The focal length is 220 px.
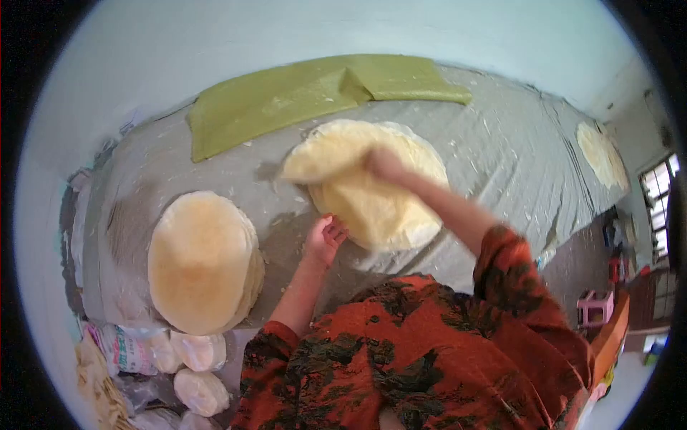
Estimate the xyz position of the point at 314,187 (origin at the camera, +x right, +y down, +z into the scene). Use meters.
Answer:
(-0.100, -0.109, 0.609)

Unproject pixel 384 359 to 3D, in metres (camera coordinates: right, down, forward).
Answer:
(0.040, 0.155, 0.223)

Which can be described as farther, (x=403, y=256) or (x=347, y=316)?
(x=403, y=256)

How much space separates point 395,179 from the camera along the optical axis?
0.389 metres

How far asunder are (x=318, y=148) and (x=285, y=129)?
0.501ft

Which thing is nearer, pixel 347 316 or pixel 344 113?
pixel 347 316

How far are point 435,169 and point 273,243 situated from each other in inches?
20.60

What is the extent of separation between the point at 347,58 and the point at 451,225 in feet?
2.515

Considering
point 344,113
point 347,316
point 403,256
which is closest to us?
point 347,316

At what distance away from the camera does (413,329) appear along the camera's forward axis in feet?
0.847

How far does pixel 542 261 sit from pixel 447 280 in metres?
0.910

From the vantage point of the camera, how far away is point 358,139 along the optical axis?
62.9cm

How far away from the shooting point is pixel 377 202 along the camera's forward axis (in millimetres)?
587

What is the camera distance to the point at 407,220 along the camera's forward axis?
0.575m

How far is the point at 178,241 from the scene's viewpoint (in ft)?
1.493

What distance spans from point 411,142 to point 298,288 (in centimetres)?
54.8

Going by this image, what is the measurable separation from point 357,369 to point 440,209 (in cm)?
27.9

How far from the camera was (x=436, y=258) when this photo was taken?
574mm

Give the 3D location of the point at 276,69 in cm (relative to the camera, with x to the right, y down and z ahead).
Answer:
(-27.2, -57.8, 62.9)

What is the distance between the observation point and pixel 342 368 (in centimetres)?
22.1

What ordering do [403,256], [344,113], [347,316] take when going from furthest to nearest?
[344,113] → [403,256] → [347,316]

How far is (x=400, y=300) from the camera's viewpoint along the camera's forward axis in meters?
0.324
